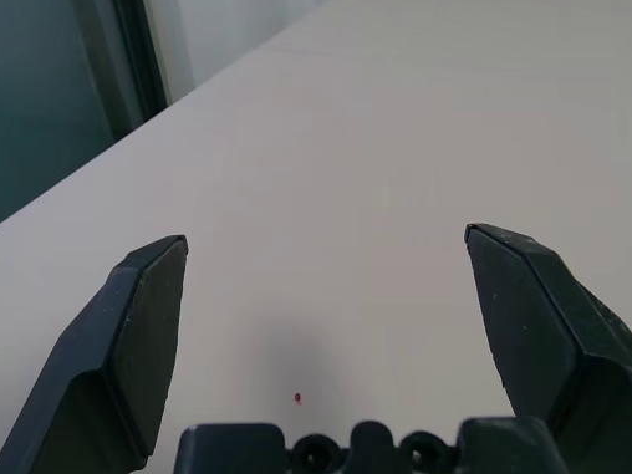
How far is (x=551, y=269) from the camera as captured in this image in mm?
93

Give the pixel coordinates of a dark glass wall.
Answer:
(6, 88)

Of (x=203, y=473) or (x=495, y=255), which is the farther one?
(x=495, y=255)

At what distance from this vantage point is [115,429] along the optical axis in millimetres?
82

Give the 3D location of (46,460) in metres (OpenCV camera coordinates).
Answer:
(-0.037, 0.031, 0.067)

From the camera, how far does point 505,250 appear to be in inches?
4.09

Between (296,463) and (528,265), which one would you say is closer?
(296,463)

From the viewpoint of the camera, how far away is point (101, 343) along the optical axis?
0.078 m

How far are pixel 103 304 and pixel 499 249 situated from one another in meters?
0.080

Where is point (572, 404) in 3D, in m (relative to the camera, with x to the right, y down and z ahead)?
(0.041, 0.027, 0.081)

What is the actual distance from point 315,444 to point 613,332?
5.1 centimetres

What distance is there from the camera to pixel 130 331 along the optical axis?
3.30 inches

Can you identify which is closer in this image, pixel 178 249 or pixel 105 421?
pixel 105 421

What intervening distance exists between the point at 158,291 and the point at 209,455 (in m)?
0.048

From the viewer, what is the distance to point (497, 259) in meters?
0.108

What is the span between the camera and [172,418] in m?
0.188

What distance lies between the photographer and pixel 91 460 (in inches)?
3.02
